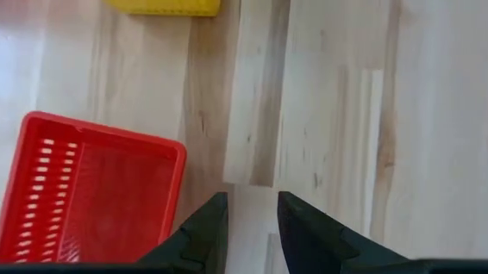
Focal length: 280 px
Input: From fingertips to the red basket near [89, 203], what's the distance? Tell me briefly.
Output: Distance from the fingertips to the red basket: 19.2 cm.
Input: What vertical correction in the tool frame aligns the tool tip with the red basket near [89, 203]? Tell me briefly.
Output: It's 6.6 cm down.
